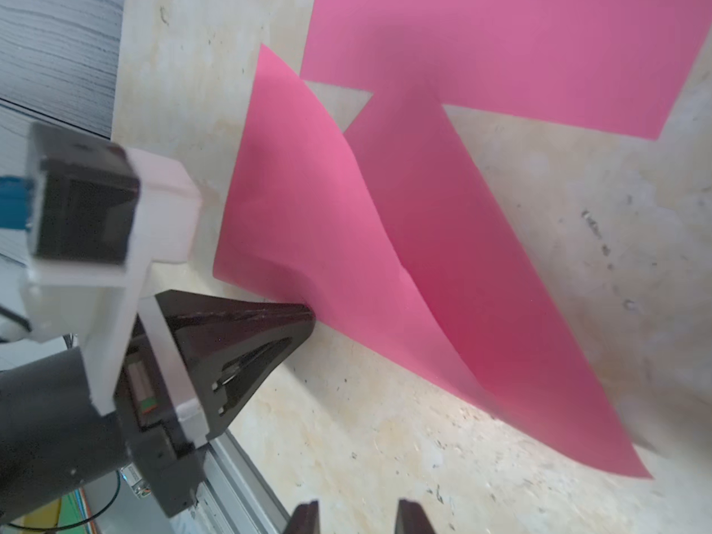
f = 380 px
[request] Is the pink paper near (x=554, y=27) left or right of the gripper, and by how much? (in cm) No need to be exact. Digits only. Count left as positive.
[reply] -7
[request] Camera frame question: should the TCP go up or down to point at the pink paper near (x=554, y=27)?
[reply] up
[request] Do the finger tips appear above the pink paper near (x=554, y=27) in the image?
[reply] no
